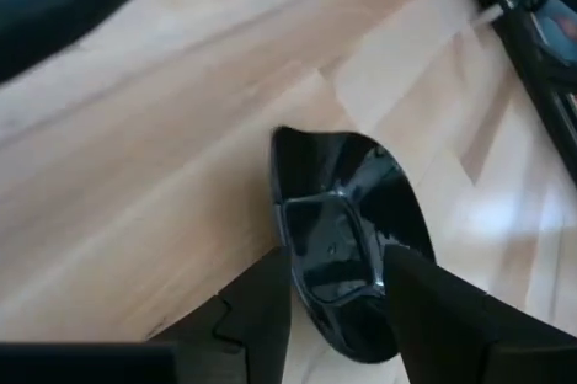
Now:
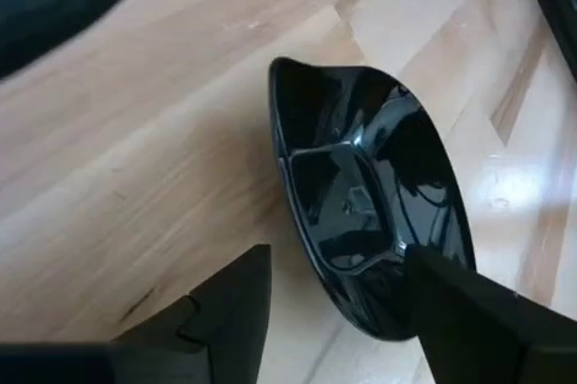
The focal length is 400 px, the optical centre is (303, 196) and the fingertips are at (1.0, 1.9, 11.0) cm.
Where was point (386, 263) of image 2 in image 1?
[365, 297]
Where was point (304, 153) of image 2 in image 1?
[296, 201]
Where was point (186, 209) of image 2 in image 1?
[195, 252]
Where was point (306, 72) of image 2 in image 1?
[301, 137]
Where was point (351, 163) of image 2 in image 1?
[336, 210]
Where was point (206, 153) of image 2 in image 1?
[212, 204]
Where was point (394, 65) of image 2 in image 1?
[372, 119]
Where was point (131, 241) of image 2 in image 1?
[148, 281]
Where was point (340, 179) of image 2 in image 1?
[326, 223]
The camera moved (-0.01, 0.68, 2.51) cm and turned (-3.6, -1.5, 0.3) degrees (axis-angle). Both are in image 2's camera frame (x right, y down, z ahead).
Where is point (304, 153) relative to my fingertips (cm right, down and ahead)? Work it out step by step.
Same point in image 1: (296, 201)
Lens distortion: small
With the camera's turn undone = (296, 201) rotated by (3.6, 1.5, -0.3) degrees = (306, 176)
Shift in y = 176 − 153 = 23 px
Pixels from centre = 176 − 196 = -20 px
Depth = (focal length × move down − pixels from centre × move ahead) ÷ shift = (400 × 0.68 − (-20) × 2.51) ÷ 23 = (272 − (-50.2)) ÷ 23 = 322.2 ÷ 23 = 14.0 cm
Right of the camera = (x − centre x) × depth ÷ focal length = (304 − 303) × 14.0 ÷ 400 = 0.0 cm
Down from the camera = (y − centre y) × depth ÷ focal length = (153 − 196) × 14.0 ÷ 400 = -1.5 cm
Offset = (right, down, depth) − fingertips = (0.0, -1.5, 14.0) − (1.0, 1.9, 11.0) = (-1.0, -3.4, 3.0) cm
Would the fingertips close on that exact spot? no
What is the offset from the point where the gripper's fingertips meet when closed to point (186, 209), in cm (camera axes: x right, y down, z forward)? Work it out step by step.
Same point in image 1: (195, 252)
Lens distortion: small
With the camera's turn undone = (195, 252) rotated by (3.6, 1.5, -0.3) degrees = (207, 227)
Shift in x = 207 − 186 = 21 px
Pixels from centre = 207 − 303 = -96 px
Depth = (focal length × move right − pixels from centre × move ahead) ÷ shift = (400 × (-0.01) − (-96) × 2.51) ÷ 21 = (-4 − (-240.96)) ÷ 21 = 236.96 ÷ 21 = 11.3 cm
Right of the camera = (x − centre x) × depth ÷ focal length = (186 − 303) × 11.3 ÷ 400 = -3.3 cm
Down from the camera = (y − centre y) × depth ÷ focal length = (209 − 196) × 11.3 ÷ 400 = 0.4 cm
Offset = (right, down, depth) − fingertips = (-3.3, 0.4, 11.3) − (1.0, 1.9, 11.0) = (-4.3, -1.5, 0.3) cm
Would the fingertips close on that exact spot? maybe
